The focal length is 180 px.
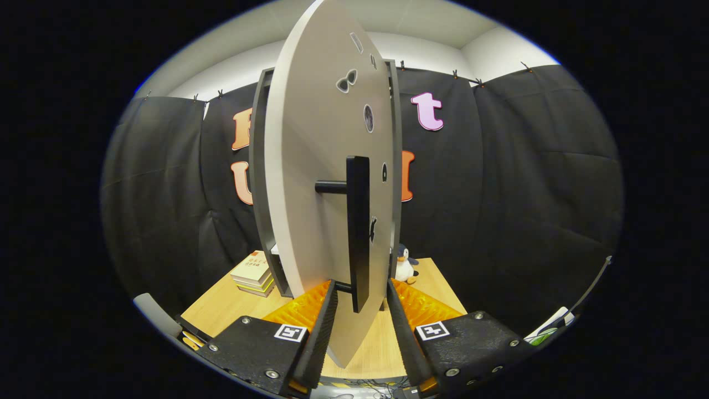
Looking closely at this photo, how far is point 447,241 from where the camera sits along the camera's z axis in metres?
0.90

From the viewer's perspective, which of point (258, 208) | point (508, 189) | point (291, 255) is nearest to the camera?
point (291, 255)

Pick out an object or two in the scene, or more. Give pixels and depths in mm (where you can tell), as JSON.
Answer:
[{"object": "dark shoe cabinet", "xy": [258, 182], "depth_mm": 390}, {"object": "small toy penguin", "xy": [405, 264], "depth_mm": 728}, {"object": "wooden bench", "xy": [221, 307]}, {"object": "shoe cabinet door", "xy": [316, 182]}]

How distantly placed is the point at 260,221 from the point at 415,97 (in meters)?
0.92

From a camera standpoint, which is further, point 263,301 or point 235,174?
point 235,174

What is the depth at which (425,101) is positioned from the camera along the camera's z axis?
28.86 inches

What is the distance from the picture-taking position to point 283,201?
104mm

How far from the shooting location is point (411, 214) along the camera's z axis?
2.901 ft

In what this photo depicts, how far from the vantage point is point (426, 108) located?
29.31 inches

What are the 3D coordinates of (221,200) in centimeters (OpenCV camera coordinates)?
(-76.4, -4.1, 79.1)

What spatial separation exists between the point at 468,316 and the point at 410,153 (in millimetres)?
850

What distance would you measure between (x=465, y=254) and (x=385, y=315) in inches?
26.03

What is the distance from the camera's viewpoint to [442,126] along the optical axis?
2.480ft

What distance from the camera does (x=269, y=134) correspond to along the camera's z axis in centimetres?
9.4

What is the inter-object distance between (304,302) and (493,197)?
101.5cm

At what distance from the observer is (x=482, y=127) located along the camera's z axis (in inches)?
28.70

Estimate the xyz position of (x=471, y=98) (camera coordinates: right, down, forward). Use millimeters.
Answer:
(609, -673, 672)

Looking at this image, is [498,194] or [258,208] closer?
[258,208]
